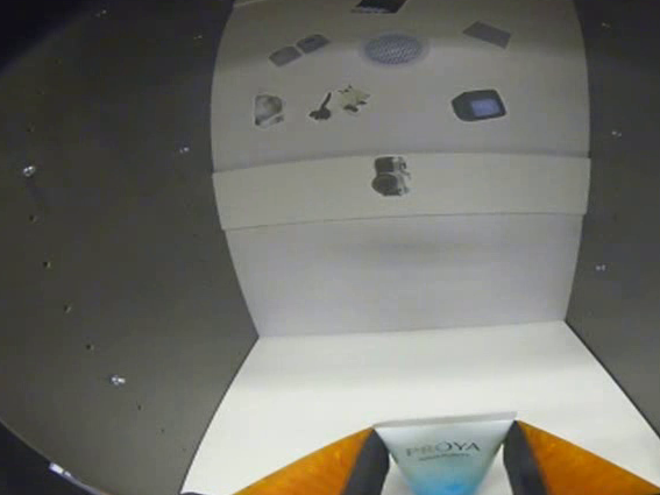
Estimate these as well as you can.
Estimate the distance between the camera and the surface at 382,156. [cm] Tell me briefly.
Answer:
The depth is 36 centimeters.
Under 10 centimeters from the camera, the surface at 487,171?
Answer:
No.
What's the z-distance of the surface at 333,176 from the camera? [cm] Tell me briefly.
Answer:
Estimated at 38 centimeters.
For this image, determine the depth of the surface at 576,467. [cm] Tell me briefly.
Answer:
Roughly 8 centimeters from the viewpoint.
